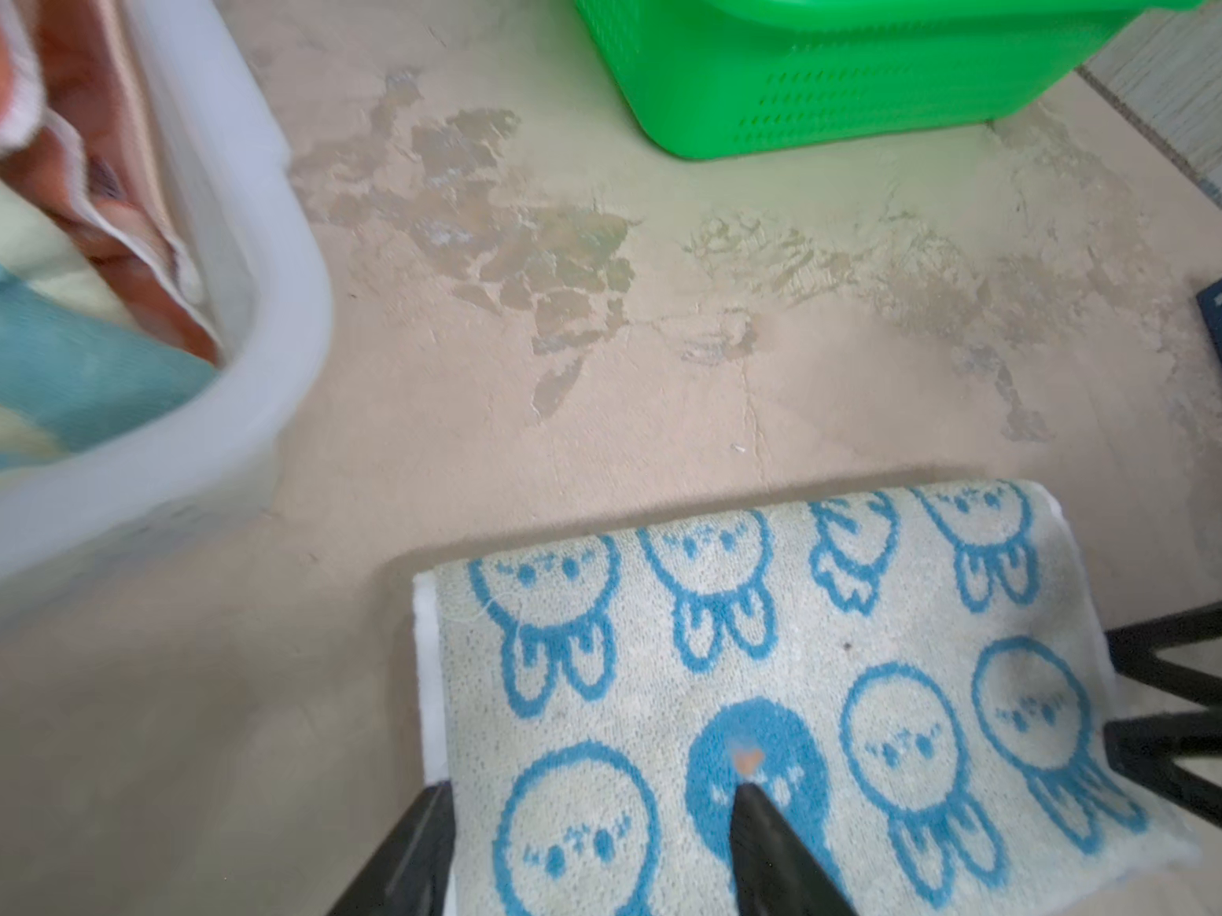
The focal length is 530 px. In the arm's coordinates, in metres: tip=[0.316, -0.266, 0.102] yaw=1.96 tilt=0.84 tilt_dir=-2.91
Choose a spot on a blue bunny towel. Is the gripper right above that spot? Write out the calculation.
Blue bunny towel: at (856, 650)
Where the gripper would land: (547, 723)
Gap right in the image: about 0.113 m
Gap up in the image: about 0.020 m
Image right, in the arm's axes = (cos(yaw), sin(yaw)) = (cos(1.96), sin(1.96)) = (-0.379, 0.925)
Image up, in the arm's axes = (-sin(yaw), cos(yaw)) = (-0.925, -0.379)
Move = gap right * image right + gap up * image up = 0.113 * (-0.379, 0.925) + 0.020 * (-0.925, -0.379) = (-0.061, 0.097) m
Target = tip + move = (0.316, -0.266) + (-0.061, 0.097) = (0.255, -0.169) m
Length of the move = sqrt((-0.061)^2 + 0.097^2) = 0.115 m
Lined up (within 0.02 m)? 0.115 >= 0.02, so no
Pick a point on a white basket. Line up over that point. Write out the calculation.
White basket: at (185, 476)
Where the gripper would land: (547, 723)
Gap right in the image: about -0.070 m
Gap up in the image: about 0.043 m
Image right, in the arm's axes = (cos(yaw), sin(yaw)) = (cos(1.96), sin(1.96)) = (-0.379, 0.925)
Image up, in the arm's axes = (-sin(yaw), cos(yaw)) = (-0.925, -0.379)
Move = gap right * image right + gap up * image up = -0.070 * (-0.379, 0.925) + 0.043 * (-0.925, -0.379) = (-0.013, -0.081) m
Target = tip + move = (0.316, -0.266) + (-0.013, -0.081) = (0.303, -0.347) m
Length of the move = sqrt((-0.013)^2 + (-0.081)^2) = 0.082 m
Lined up already (within 0.02 m)? 0.082 >= 0.02, so no
